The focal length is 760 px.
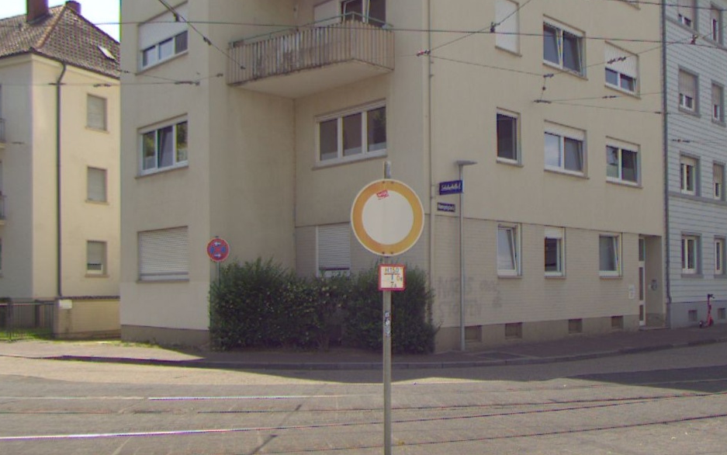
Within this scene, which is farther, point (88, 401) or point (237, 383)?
point (237, 383)

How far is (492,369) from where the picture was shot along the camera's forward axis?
1409 centimetres

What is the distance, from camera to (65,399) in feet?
35.6

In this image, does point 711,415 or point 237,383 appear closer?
point 711,415

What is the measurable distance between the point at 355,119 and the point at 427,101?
5746 millimetres

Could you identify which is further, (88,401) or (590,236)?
(590,236)

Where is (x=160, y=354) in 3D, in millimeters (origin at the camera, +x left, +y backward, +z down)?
(4802, -18443, 2928)

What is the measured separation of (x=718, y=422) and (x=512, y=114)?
1419 cm

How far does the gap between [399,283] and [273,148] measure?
623 centimetres

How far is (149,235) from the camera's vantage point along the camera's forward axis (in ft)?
75.2

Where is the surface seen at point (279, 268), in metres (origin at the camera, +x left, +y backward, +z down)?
(2.37, -22.03, 1.13)

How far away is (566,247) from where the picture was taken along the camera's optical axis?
23025 millimetres

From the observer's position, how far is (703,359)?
14.6 meters

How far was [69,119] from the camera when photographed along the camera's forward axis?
31703mm

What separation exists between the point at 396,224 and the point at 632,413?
4.88 metres

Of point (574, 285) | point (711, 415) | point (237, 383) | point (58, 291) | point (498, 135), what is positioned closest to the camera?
point (711, 415)

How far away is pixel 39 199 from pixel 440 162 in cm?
1809

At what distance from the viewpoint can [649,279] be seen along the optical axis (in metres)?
27.1

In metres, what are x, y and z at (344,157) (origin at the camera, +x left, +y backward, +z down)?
(0.46, -20.72, -1.81)

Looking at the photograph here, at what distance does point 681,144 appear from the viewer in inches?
1124

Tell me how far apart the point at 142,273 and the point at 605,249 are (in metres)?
14.9

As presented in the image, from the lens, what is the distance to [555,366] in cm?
1466

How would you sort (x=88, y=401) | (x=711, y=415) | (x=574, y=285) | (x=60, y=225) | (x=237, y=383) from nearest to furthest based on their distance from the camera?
(x=711, y=415), (x=88, y=401), (x=237, y=383), (x=574, y=285), (x=60, y=225)
